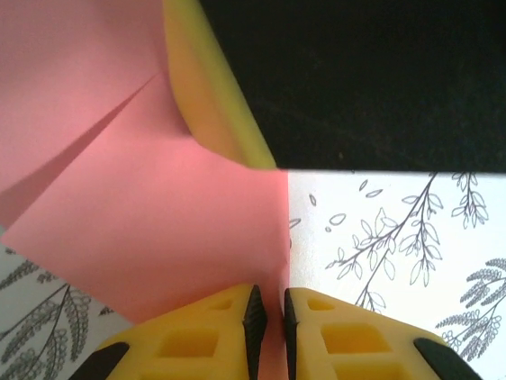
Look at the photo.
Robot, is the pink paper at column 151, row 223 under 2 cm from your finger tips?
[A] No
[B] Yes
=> A
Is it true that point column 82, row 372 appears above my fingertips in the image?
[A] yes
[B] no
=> B
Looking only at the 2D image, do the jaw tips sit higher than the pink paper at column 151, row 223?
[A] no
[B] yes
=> A
